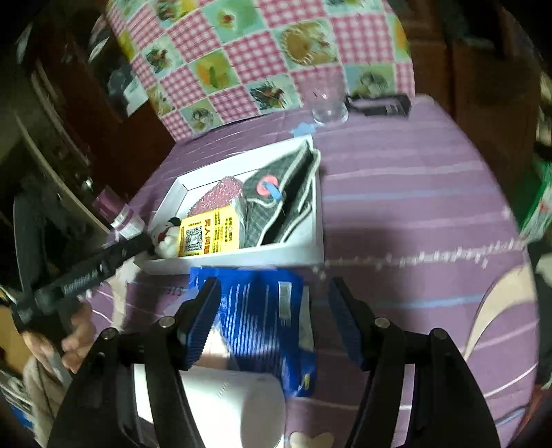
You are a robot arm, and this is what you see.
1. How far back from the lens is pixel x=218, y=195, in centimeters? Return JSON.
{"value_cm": 30.5}
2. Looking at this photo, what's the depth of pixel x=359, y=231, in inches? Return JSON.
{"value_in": 8.1}
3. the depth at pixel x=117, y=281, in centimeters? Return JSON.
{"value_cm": 32.5}
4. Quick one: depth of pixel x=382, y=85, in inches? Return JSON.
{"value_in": 14.3}
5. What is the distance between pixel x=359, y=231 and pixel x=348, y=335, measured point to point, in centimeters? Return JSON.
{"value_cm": 14.6}
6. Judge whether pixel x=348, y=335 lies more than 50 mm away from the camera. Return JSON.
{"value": true}
